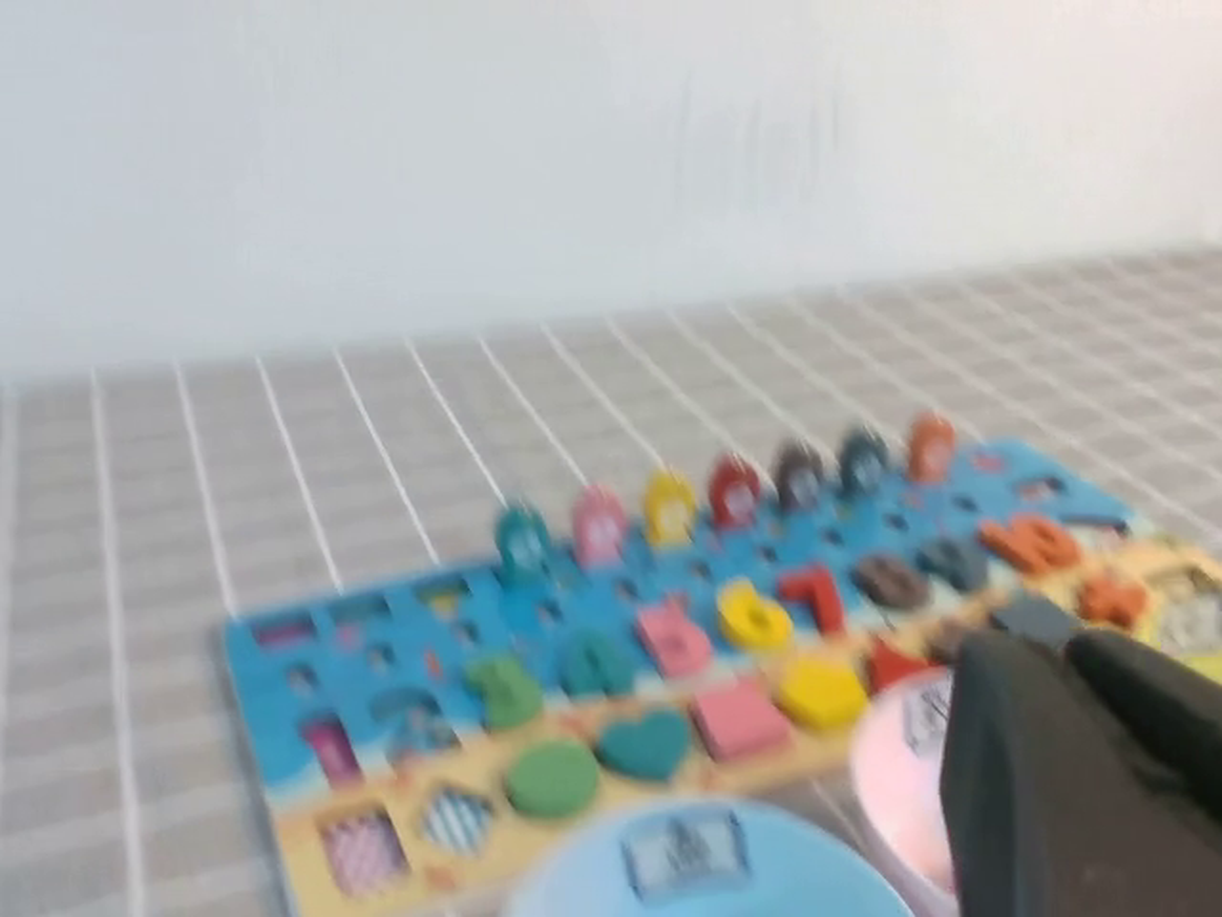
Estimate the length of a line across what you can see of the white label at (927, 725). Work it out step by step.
Actual span ≈ 2.4 cm
Opposite edges: (927, 684), (927, 753)
Span in pixels = 753 - 684 = 69 px
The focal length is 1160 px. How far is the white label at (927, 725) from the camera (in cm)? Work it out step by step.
Depth = focal length × actual span / span in pixels = 1160 × 2.4 / 69 = 40.3 cm
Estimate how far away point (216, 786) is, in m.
0.430
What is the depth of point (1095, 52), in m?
0.878
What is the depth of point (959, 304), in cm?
86.1
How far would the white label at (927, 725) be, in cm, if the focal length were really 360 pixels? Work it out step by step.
Depth = focal length × actual span / span in pixels = 360 × 2.4 / 69 = 12.5 cm
